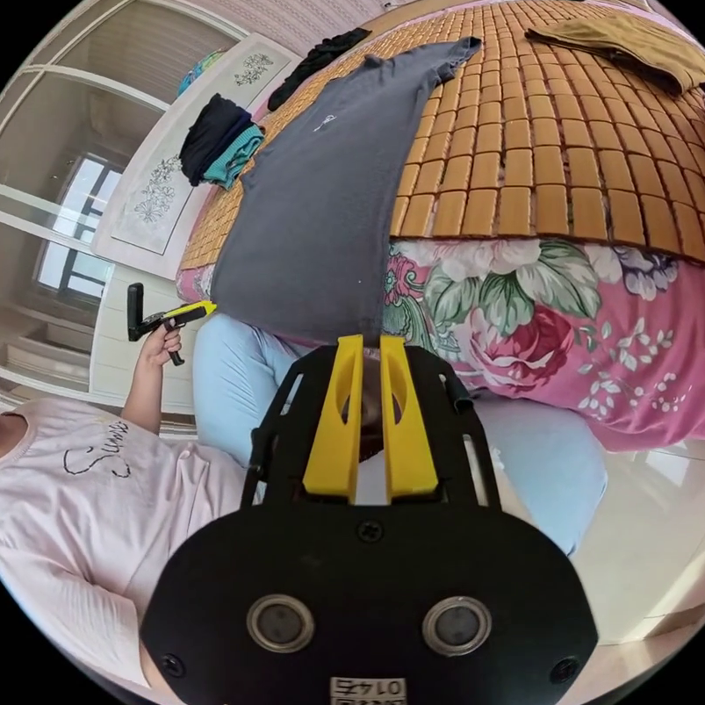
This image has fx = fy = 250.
* **depth to point (249, 350) (metres):** 0.480
* **point (169, 200) distance from viewpoint (metres):** 0.891
* **point (325, 215) distance to camera (metres):** 0.230
* **measured depth of point (438, 228) (metres):** 0.142
* **sensor-to-point (278, 374) distance (metres):** 0.513
* **further back: point (252, 522) or point (284, 193):** point (284, 193)
* **distance from point (325, 215) to point (169, 200) (metres):** 1.262
